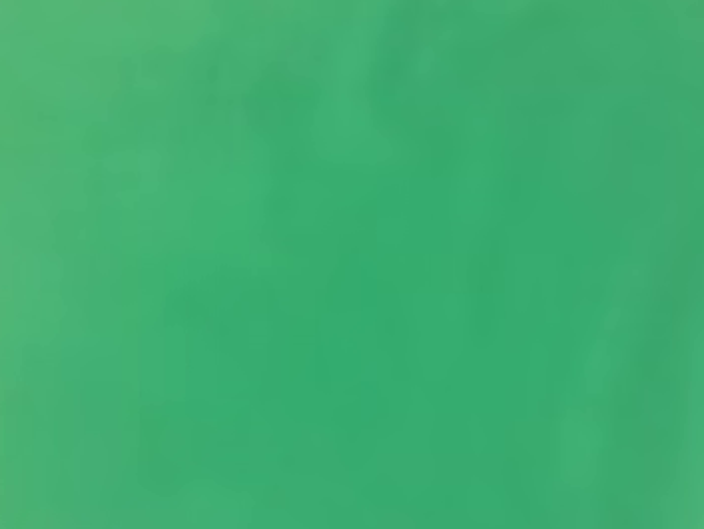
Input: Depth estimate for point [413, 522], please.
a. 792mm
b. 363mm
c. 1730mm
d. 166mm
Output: b
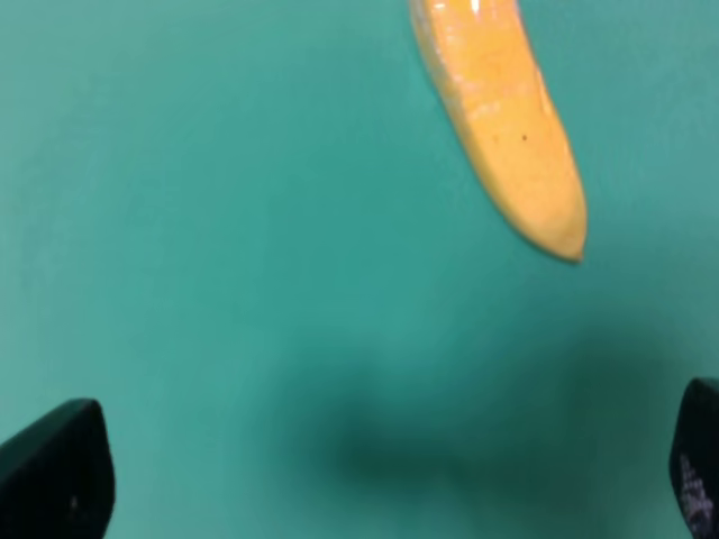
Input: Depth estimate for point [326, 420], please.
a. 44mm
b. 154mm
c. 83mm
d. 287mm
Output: d
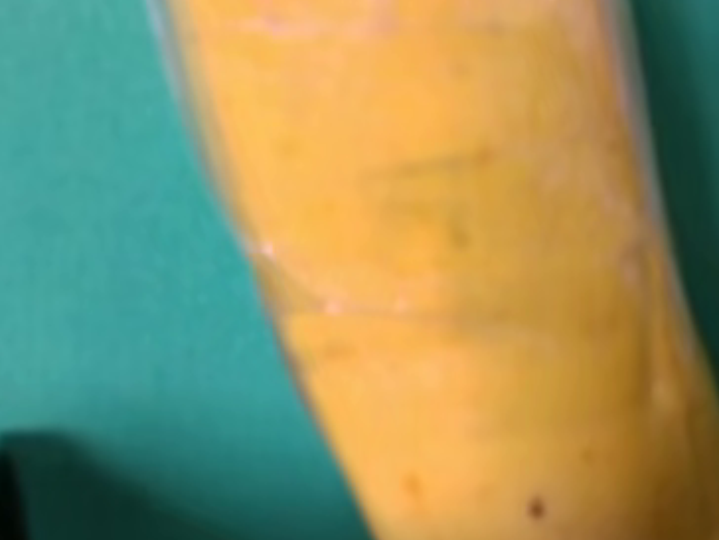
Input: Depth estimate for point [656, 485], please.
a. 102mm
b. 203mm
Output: a
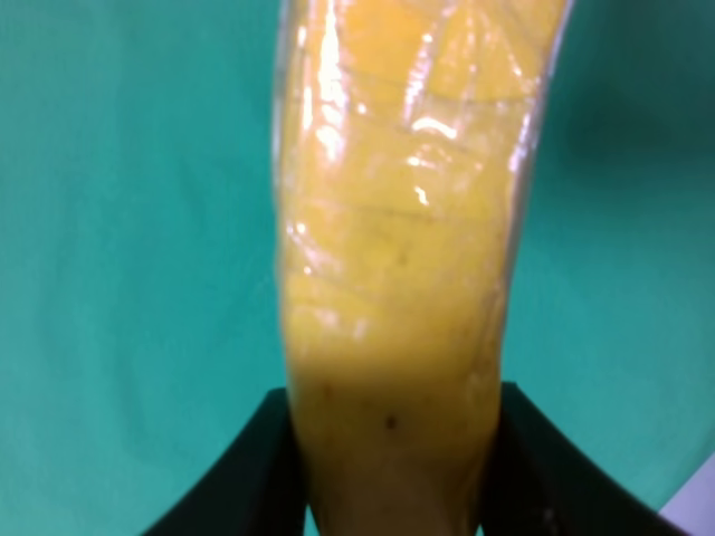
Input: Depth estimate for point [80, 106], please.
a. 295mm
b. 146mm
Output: a
